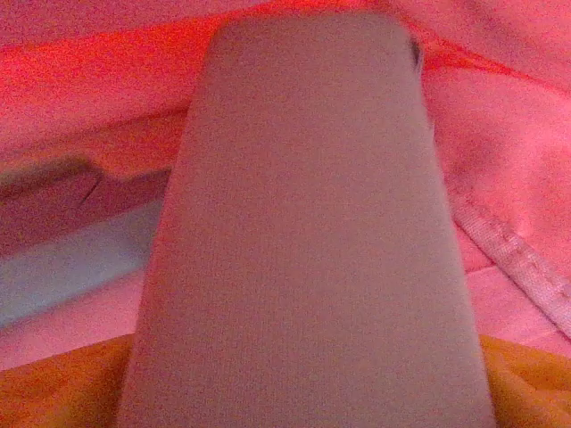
1. Camera-to-spot at pixel (285,70) range? Tell me briefly.
Close to 9.1 cm.
2. Camera-to-spot at pixel (146,365) range? Tell me briefly.
Close to 6.1 cm.
3. Camera-to-spot at pixel (190,121) range? Tell me briefly.
Close to 8.7 cm.
4. Camera-to-spot at pixel (425,316) range? Tell me briefly.
Close to 6.4 cm.
5. Camera-to-spot at pixel (287,157) range? Tell me briefly.
Close to 7.9 cm.
6. Camera-to-spot at pixel (302,59) range? Tell me briefly.
Close to 9.3 cm.
7. Taking depth into account, what's the distance between the spot at pixel (363,192) and the spot at pixel (190,121)? Tell me briefly.
Best guess: 4.6 cm.
